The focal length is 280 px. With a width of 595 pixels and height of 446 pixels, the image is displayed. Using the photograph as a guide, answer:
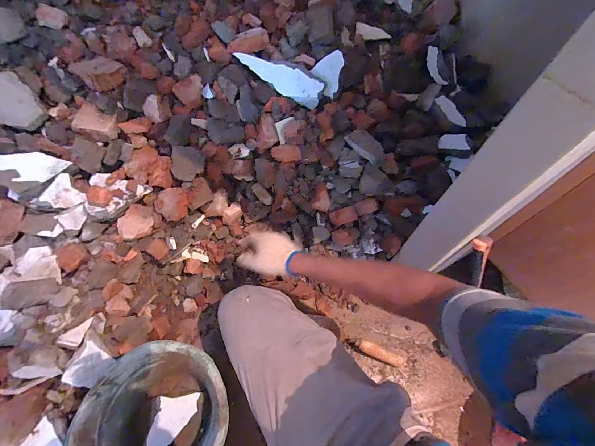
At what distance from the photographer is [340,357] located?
46.4 centimetres

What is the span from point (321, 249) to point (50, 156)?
0.68 meters

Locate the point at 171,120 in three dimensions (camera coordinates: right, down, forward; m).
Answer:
(-0.320, -0.261, 0.705)

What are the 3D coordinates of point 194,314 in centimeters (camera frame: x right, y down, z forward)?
(-28.6, 25.3, 76.9)

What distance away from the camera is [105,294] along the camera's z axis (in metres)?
0.61

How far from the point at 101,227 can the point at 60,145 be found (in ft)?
0.69

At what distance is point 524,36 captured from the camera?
840 millimetres

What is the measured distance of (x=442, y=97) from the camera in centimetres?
80.8

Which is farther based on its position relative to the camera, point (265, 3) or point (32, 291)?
point (265, 3)

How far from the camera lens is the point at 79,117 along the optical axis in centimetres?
67.0

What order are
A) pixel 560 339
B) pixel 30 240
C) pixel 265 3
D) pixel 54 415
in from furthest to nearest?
1. pixel 265 3
2. pixel 30 240
3. pixel 54 415
4. pixel 560 339

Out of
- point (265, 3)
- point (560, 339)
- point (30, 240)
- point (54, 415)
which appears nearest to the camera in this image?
point (560, 339)

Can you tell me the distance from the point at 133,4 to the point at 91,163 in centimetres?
45.9

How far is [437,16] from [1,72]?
119.9cm

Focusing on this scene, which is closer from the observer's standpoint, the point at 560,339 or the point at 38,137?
the point at 560,339

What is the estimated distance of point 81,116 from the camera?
2.203 feet

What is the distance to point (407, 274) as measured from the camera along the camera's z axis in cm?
41.4

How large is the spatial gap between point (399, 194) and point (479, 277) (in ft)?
0.89

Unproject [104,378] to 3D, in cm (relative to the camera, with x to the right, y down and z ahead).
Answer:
(-37.5, 30.2, 53.9)

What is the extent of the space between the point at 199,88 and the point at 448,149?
688 millimetres

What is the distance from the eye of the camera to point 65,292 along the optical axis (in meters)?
0.62

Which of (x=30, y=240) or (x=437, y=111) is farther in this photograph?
(x=437, y=111)

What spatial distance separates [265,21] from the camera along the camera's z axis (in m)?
0.79
